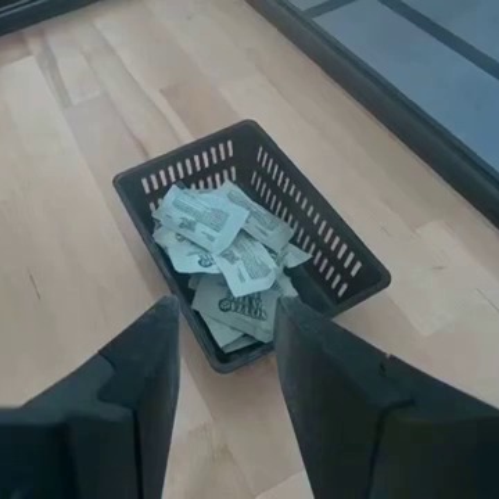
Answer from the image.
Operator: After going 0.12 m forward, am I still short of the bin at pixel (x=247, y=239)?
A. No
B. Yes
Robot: B
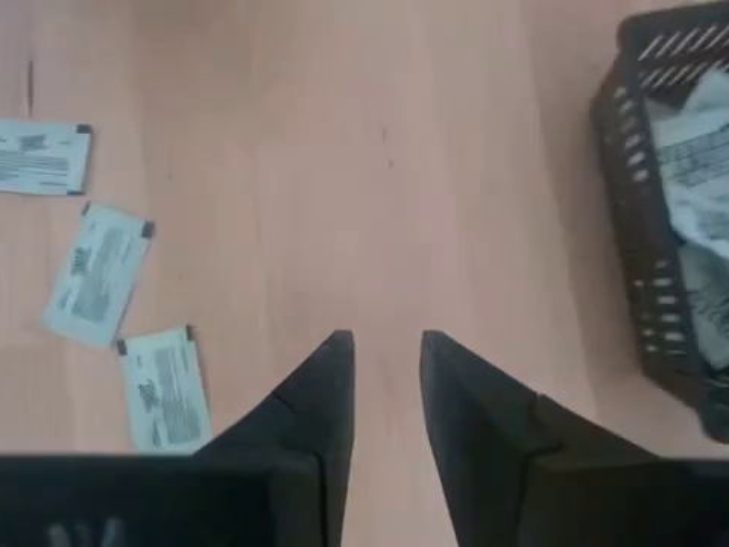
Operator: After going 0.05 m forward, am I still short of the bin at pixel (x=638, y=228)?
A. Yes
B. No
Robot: A
